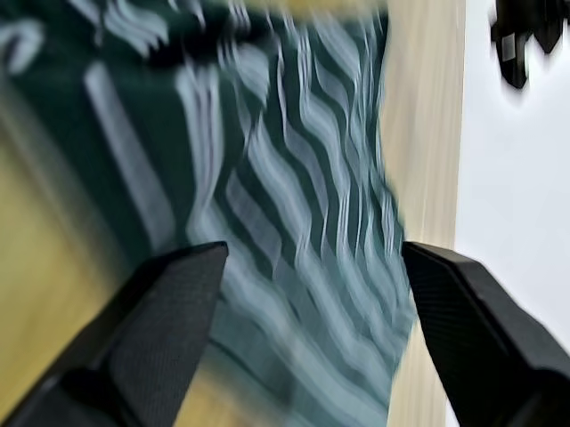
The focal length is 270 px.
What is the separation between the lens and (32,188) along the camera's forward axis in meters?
0.097

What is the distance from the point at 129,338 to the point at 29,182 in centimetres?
8.3

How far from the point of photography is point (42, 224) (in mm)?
99

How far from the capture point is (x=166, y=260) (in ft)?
0.227

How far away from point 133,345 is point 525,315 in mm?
82

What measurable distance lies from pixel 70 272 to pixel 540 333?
0.145 metres

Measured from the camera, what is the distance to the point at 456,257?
0.074 meters

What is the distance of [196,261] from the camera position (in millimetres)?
77

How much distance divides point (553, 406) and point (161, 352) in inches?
3.07

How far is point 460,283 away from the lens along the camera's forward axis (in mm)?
64

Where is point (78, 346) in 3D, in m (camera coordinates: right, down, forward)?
(-0.041, 0.023, 0.052)

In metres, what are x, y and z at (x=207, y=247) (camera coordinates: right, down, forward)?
(-0.026, 0.006, 0.087)

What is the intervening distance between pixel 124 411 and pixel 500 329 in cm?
7.7

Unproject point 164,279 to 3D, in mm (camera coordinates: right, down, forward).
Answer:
(-29, 12, 63)

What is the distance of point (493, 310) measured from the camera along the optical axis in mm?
56

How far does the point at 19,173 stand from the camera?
9.5 centimetres

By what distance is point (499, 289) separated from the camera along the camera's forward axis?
0.203ft
